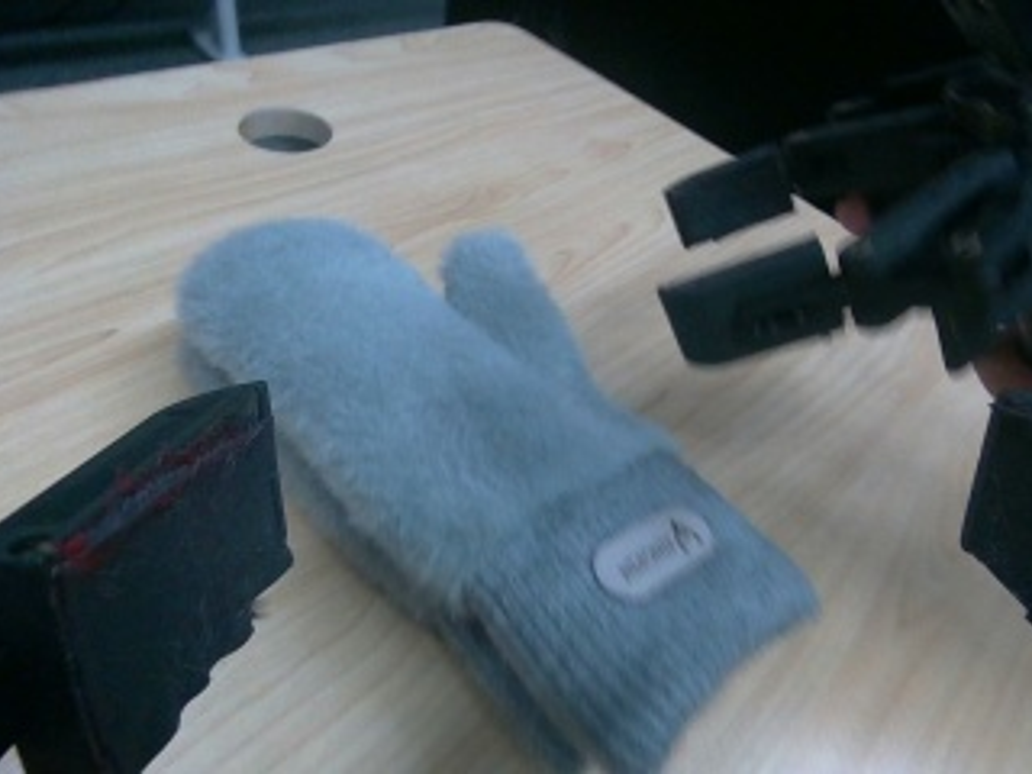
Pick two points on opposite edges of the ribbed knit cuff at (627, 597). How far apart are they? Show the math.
Actual size ~ 5.8 cm
Edge pixels: (542, 514), (717, 685)
Size in the image = sqrt((717 - 542)**2 + (685 - 514)**2) = 245 px
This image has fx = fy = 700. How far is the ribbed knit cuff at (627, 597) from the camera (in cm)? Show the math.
Depth = focal length * actual size / size in the image = 700 * 5.8 / 245 = 16.6 cm
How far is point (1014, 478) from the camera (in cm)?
8.2
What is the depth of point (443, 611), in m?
0.191
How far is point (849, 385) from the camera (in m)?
0.344
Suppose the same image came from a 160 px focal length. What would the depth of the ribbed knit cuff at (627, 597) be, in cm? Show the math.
Depth = focal length * actual size / size in the image = 160 * 5.8 / 245 = 3.8 cm
